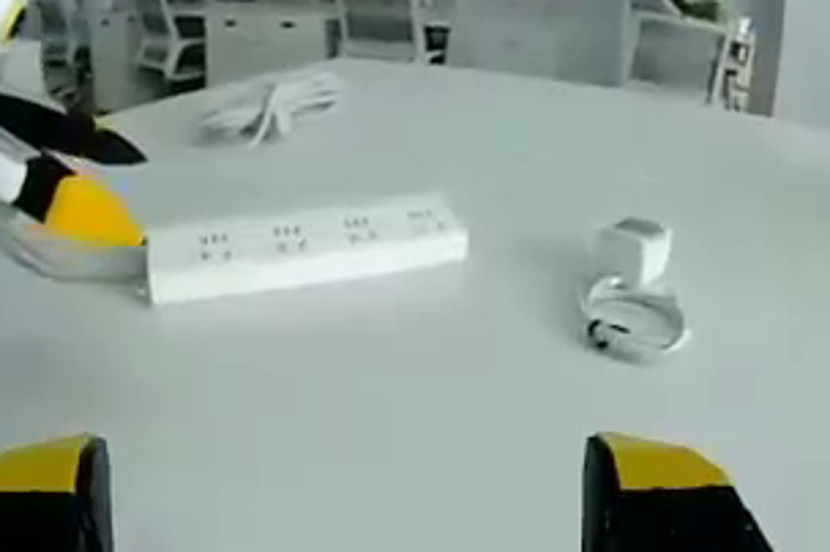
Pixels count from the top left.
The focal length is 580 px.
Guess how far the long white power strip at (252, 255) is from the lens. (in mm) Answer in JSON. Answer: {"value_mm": 335}
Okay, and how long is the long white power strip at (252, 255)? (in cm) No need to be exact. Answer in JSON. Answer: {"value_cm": 20}
